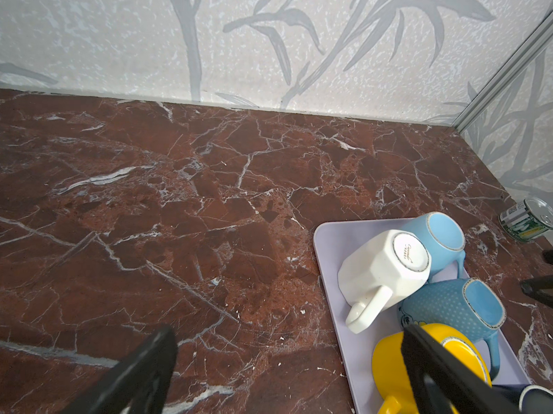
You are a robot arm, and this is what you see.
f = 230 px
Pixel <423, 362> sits 0.077 m from the camera.
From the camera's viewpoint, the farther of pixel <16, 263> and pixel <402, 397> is pixel <16, 263>.
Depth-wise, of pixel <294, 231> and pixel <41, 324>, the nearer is pixel <41, 324>.
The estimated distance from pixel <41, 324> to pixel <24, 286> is 0.048 m.
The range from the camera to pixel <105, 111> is 0.440 m.
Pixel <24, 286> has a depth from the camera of 0.276 m.
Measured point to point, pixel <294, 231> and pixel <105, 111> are 0.399 m apart.
